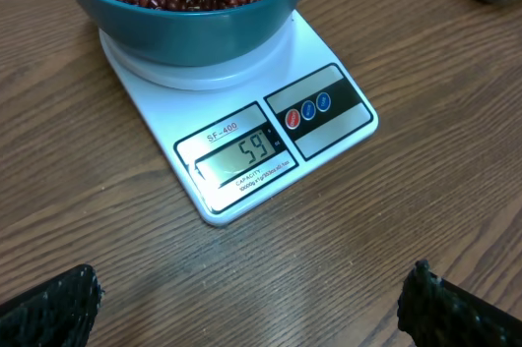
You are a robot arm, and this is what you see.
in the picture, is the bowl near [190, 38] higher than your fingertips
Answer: Yes
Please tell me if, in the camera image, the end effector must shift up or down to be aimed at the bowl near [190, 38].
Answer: Up
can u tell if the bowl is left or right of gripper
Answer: Left
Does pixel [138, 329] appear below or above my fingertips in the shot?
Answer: Below
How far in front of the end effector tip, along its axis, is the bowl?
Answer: 0.107m
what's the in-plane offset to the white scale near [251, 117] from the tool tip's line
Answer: Left 0.003m; up 0.007m
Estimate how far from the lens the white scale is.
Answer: 0.224m
